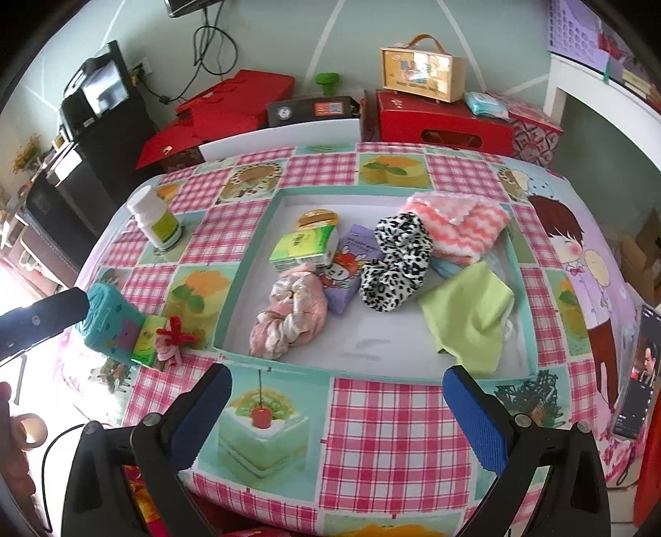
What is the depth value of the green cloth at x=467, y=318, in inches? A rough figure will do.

8

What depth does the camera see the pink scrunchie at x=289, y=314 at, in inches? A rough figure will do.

9

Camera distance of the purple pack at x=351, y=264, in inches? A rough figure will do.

10

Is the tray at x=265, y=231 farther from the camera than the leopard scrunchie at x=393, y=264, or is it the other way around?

tray

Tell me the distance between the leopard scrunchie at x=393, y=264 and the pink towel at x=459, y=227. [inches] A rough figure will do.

3

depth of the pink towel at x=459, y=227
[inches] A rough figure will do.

9

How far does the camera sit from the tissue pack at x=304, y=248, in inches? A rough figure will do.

10

